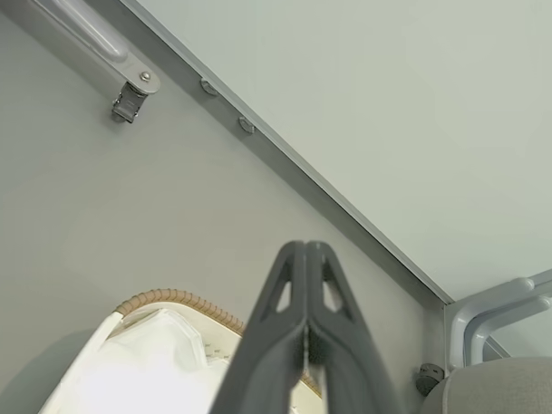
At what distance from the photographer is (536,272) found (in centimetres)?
80.2

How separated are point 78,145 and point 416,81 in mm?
474

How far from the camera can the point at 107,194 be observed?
1.928ft

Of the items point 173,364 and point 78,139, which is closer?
point 173,364

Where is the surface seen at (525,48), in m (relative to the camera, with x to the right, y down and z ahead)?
(0.327, -0.208, 0.570)

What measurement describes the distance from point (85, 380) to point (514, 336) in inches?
35.11

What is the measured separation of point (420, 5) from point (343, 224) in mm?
450

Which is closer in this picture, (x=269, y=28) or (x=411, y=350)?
(x=269, y=28)

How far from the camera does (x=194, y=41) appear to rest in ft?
2.274

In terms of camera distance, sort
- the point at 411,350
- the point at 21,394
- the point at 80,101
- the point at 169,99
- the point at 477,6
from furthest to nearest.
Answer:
the point at 411,350, the point at 169,99, the point at 80,101, the point at 477,6, the point at 21,394

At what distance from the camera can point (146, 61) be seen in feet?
2.463

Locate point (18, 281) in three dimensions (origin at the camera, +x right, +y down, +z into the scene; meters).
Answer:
(-0.269, 0.078, 0.469)

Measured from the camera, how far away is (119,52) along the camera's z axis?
60.2 cm

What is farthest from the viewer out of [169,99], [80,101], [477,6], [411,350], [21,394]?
[411,350]

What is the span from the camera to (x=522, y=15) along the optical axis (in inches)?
21.60

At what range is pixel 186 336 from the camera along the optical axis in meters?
0.434

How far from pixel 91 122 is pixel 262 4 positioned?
0.288 metres

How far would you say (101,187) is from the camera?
58.6 centimetres

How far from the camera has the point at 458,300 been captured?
903 mm

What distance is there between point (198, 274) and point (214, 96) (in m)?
0.362

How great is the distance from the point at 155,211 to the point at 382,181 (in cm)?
38.3

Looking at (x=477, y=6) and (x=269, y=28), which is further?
(x=269, y=28)

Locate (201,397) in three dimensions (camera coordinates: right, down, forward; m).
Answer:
(-0.079, 0.206, 0.470)
